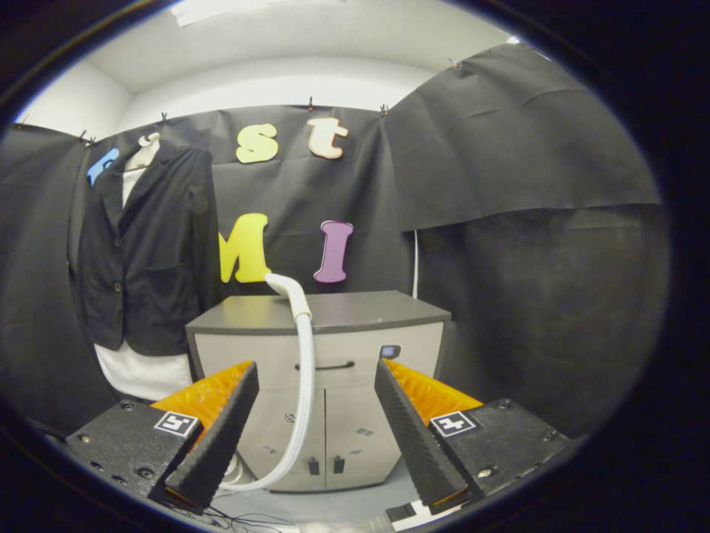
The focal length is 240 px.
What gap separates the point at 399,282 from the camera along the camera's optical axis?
1050mm

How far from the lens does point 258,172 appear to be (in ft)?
2.889

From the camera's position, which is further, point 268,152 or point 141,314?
point 268,152

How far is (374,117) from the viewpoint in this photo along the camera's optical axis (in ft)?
3.354

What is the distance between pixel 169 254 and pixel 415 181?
88.2cm

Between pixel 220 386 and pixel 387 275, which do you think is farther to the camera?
pixel 387 275

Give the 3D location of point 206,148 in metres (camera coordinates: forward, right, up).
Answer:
(0.805, -0.629, 0.620)

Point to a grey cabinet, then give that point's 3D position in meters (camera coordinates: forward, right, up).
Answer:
[359, 349], at (0.433, 0.011, -0.177)

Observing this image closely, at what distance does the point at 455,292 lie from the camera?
0.848m

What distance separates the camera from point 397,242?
3.416 ft

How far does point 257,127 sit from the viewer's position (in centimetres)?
86.8

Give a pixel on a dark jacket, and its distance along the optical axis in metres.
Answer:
[151,244], 0.397 metres

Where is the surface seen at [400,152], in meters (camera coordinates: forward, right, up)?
(0.945, 0.216, 0.568)

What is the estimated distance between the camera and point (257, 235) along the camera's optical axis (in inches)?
33.62

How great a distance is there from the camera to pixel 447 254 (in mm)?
875

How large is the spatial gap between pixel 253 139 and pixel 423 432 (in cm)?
116.9

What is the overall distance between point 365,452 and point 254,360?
45.3 centimetres

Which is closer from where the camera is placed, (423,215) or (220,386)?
(220,386)

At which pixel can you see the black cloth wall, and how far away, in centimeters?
(506, 185), 54.1 centimeters

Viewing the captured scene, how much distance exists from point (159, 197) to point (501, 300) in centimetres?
99.1
